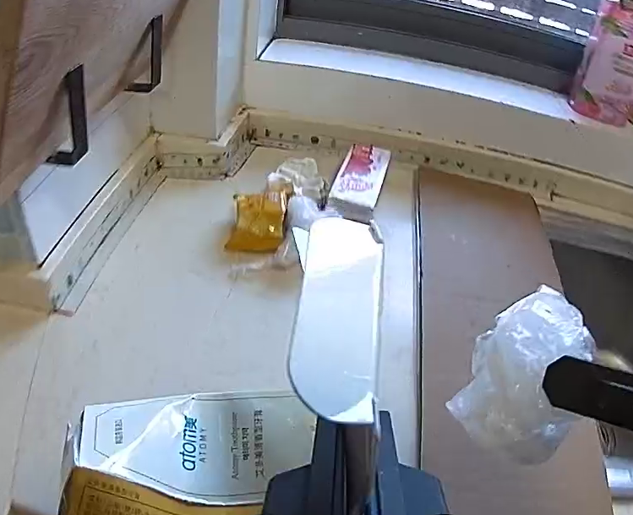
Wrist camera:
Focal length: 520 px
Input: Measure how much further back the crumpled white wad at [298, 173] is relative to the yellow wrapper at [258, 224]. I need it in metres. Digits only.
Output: 0.081
